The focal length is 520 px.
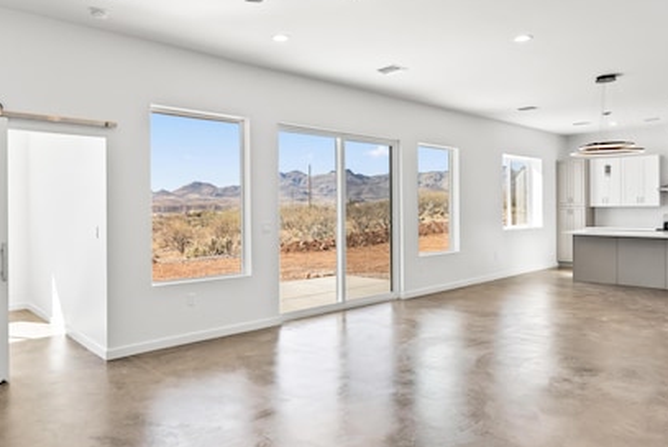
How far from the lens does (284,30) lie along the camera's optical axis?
4528 mm

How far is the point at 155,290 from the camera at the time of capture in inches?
190

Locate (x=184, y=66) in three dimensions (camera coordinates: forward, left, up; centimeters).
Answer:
(498, 146, 153)

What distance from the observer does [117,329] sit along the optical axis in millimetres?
4566

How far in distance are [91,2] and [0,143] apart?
4.16 feet

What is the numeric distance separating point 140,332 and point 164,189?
1.36 m

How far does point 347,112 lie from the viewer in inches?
261

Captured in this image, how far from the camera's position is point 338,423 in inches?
128

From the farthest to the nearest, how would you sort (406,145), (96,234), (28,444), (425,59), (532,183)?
(532,183), (406,145), (425,59), (96,234), (28,444)

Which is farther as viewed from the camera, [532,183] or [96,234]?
[532,183]

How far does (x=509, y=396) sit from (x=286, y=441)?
1.63 m

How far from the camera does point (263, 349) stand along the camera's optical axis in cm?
489

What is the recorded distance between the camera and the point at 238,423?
3.24 m

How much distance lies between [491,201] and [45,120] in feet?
23.8

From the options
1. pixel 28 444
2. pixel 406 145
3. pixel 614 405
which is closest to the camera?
pixel 28 444

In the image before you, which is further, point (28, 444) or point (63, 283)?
point (63, 283)

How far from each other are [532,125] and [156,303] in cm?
805

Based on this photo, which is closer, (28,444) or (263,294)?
(28,444)

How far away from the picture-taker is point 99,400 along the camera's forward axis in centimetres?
363

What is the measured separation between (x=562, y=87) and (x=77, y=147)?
591 centimetres

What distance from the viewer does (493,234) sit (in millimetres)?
9339

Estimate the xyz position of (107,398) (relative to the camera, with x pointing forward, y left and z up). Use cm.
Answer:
(366, 160, -123)

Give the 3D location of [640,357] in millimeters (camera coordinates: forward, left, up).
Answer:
(4667, -2633, -1146)
